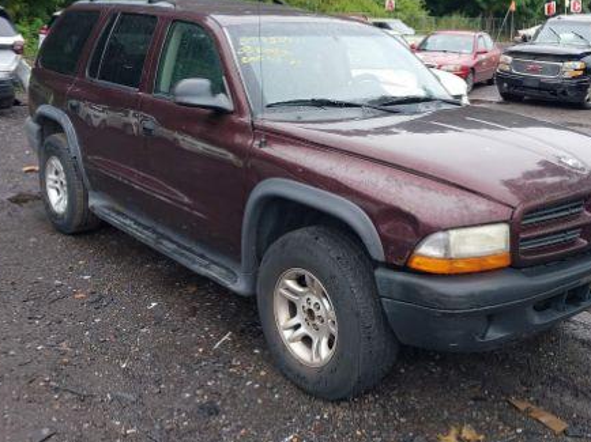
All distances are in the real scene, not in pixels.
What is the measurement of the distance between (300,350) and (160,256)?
214 centimetres

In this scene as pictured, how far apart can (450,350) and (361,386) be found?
51 centimetres

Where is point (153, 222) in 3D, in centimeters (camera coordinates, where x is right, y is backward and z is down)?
(-94, -455, 1)

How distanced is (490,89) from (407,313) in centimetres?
1590

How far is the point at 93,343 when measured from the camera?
159 inches

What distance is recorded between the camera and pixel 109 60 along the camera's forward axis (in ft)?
16.0

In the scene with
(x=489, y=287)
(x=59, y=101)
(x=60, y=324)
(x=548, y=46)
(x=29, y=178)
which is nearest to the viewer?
(x=489, y=287)

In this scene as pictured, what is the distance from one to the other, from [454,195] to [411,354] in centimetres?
131

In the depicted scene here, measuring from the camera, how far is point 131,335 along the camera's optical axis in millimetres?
4141

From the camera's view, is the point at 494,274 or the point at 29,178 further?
the point at 29,178

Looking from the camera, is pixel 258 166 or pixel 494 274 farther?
pixel 258 166

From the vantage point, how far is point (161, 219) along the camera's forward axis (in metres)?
4.44

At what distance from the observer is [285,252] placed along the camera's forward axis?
11.1 ft

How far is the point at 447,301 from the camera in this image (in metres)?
2.81

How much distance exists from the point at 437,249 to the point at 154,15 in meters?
2.69

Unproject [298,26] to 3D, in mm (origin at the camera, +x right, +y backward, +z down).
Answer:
(21, -4227, -1221)

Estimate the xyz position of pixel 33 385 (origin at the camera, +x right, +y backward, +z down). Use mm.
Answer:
(-1347, -3623, 846)

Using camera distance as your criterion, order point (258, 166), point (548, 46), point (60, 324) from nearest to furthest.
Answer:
point (258, 166), point (60, 324), point (548, 46)

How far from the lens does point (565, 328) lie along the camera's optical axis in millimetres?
4204

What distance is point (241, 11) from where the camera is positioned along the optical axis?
14.1ft

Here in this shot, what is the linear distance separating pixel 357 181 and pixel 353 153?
0.18 metres

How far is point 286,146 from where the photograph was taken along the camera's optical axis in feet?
11.3
